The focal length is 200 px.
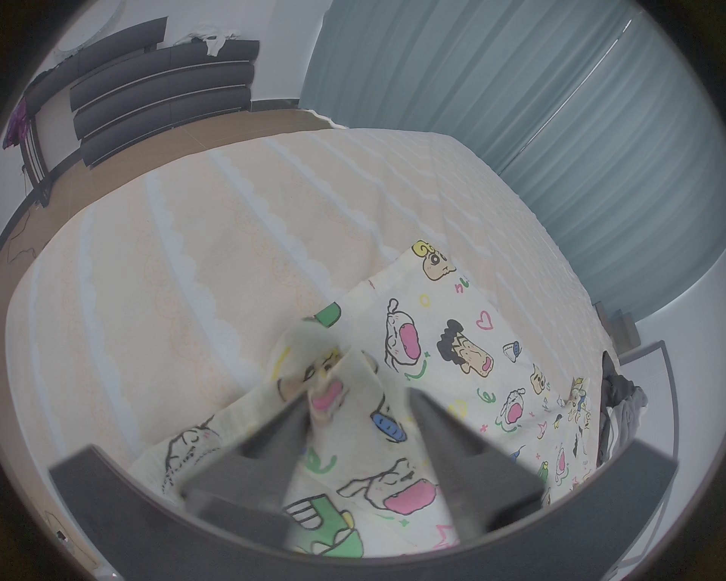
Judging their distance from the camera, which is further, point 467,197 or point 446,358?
point 467,197

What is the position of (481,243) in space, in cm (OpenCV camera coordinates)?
(18.5, -7.4, 27.7)

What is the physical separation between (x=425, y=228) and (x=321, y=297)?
16.1cm

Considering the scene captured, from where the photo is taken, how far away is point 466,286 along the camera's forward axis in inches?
7.33

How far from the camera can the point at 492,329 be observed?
6.76 inches

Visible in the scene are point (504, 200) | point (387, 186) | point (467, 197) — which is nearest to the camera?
point (387, 186)

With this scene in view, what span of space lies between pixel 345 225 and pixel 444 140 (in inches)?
30.51

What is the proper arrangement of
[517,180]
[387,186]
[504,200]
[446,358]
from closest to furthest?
[446,358], [387,186], [504,200], [517,180]

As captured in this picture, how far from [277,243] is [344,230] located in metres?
0.062

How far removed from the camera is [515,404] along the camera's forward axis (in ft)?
0.483

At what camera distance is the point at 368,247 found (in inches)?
6.86

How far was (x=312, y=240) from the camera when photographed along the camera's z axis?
155 millimetres

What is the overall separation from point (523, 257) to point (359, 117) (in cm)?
156.0

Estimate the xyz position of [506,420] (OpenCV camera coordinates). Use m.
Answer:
(0.130, 0.118, 0.133)

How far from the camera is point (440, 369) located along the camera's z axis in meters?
0.134

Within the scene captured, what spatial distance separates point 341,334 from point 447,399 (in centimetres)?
9.0

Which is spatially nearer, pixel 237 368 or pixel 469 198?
pixel 237 368

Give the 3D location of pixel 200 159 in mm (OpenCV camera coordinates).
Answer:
(-178, -143, 150)

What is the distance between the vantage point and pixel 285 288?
12.7cm

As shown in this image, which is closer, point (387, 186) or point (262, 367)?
point (262, 367)

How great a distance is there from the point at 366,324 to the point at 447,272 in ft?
0.344

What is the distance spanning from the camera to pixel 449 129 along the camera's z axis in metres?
0.940

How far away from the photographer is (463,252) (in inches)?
9.42
